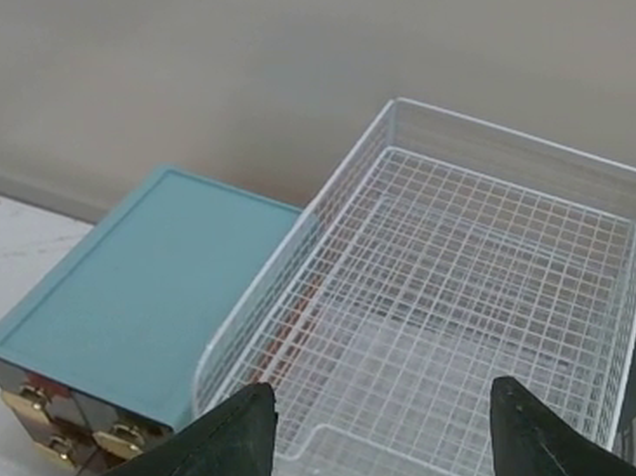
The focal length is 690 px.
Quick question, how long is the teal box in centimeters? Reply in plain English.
The true length of the teal box, not its pixel size, is 26.7 cm.
